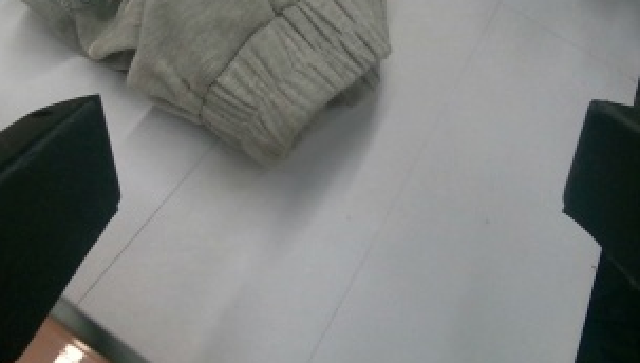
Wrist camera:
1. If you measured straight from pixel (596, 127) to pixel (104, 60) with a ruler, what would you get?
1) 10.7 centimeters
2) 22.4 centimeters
2
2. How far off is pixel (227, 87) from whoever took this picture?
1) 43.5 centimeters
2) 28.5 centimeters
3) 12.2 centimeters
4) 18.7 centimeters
4
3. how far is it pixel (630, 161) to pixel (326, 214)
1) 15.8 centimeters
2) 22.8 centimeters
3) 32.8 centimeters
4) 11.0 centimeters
1
